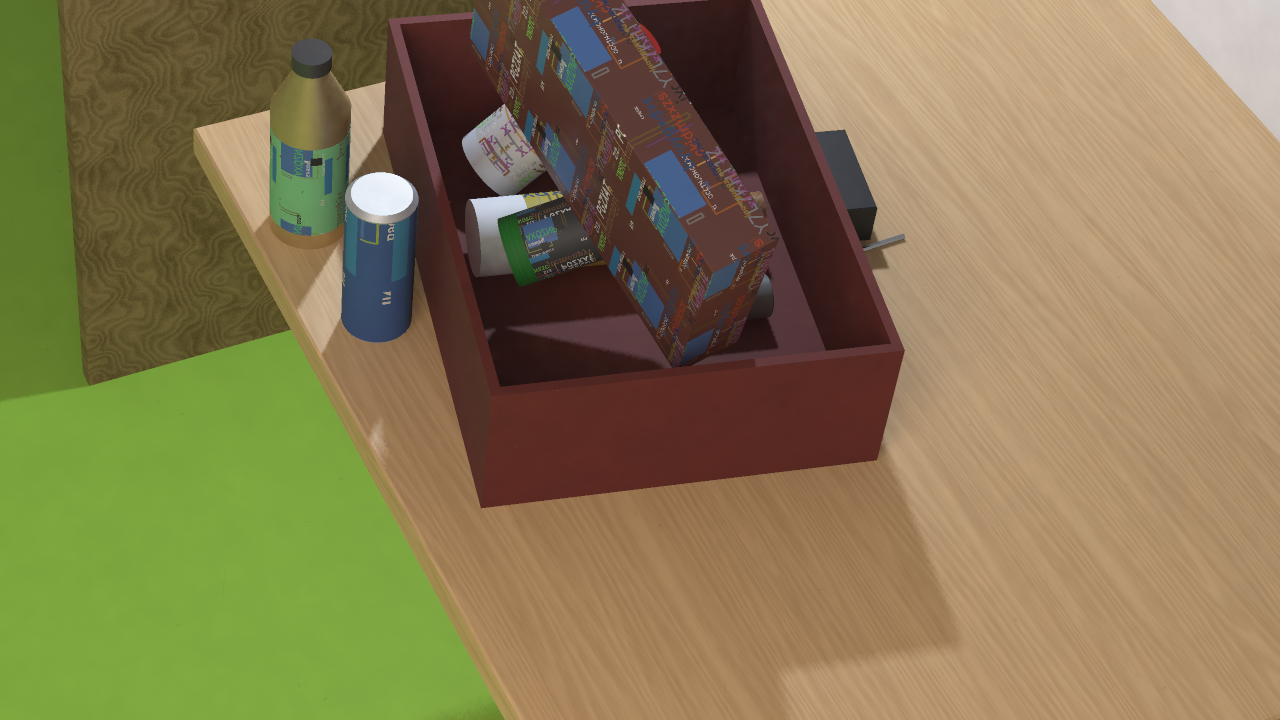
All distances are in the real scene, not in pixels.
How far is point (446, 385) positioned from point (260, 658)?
67.5 centimetres

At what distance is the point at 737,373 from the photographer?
6.268ft

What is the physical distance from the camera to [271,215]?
2.110m

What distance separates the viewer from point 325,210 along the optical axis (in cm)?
208.6

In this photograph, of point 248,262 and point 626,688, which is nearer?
point 626,688

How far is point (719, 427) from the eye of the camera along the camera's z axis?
76.77 inches

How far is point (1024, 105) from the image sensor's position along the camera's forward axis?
2.315 m

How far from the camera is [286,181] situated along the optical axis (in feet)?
6.773

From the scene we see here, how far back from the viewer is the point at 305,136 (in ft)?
6.644

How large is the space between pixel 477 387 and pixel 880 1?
2.187 ft

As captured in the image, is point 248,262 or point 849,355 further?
point 248,262

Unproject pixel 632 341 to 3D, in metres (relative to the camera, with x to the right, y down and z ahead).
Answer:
(-0.006, -0.014, 2.076)

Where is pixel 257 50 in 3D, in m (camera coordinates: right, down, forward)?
(-0.365, -0.295, 2.598)

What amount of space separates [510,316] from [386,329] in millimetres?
101

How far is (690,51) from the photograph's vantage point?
2215 millimetres

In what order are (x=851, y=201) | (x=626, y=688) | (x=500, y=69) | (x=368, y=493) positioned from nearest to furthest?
(x=626, y=688)
(x=500, y=69)
(x=851, y=201)
(x=368, y=493)

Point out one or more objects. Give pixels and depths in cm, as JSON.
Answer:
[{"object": "can", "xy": [379, 257], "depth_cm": 198.0}, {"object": "bottle", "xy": [309, 150], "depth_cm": 203.6}]

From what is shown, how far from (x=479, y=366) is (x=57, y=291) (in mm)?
1134
